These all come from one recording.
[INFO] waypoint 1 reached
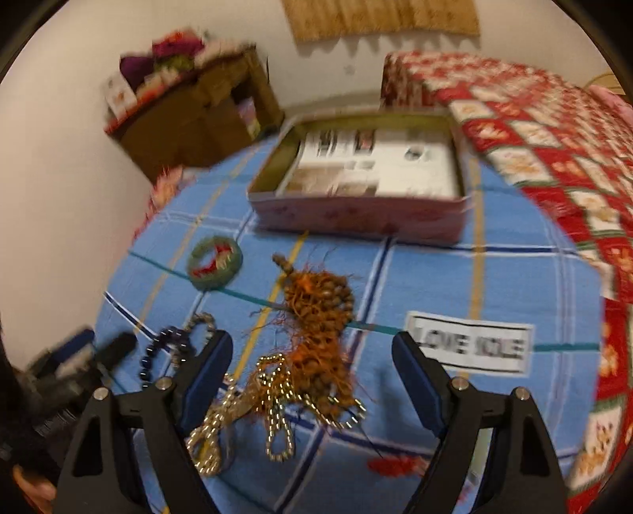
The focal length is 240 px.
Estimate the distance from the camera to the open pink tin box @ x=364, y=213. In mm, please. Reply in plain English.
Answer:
It's about 185 mm away.
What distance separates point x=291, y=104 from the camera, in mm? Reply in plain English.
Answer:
1803 mm.
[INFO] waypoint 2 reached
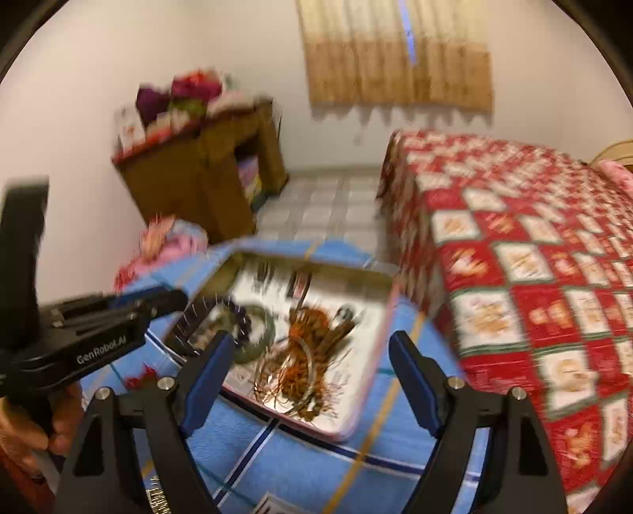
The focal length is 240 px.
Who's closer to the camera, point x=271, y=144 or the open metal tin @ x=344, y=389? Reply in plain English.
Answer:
The open metal tin @ x=344, y=389 is closer to the camera.
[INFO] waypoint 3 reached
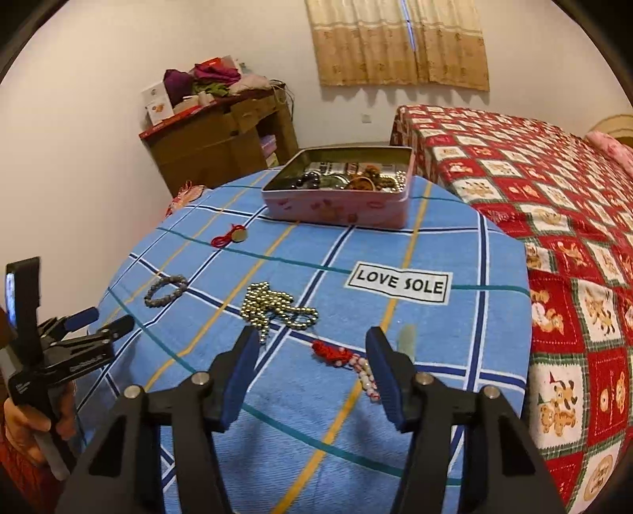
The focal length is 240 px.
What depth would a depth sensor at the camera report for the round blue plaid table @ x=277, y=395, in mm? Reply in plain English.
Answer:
Its depth is about 162 mm.
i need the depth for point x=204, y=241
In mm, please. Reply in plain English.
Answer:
That's 349 mm.
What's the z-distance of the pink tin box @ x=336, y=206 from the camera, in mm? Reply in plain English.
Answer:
287 mm from the camera.
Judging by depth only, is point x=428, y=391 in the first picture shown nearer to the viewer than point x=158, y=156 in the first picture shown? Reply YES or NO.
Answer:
YES
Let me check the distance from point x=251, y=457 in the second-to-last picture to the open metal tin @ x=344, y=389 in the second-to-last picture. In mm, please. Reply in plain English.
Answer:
approx 102 mm
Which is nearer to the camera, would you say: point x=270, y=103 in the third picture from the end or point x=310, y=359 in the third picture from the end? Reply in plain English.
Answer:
Point x=310, y=359 in the third picture from the end, by the look of it.
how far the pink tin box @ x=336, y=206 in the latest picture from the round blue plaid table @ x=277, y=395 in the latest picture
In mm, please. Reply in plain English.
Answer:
My estimate is 219 mm.
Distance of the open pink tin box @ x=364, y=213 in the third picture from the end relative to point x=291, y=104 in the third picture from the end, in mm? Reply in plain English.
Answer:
Estimated: 2170 mm.
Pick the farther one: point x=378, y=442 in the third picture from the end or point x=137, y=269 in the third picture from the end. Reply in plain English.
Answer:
Point x=137, y=269 in the third picture from the end lies farther out.
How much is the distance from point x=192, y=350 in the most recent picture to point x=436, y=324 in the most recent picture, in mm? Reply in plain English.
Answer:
Around 222 mm.
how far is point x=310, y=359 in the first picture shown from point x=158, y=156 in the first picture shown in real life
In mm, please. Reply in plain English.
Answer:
Best guess: 1362 mm.
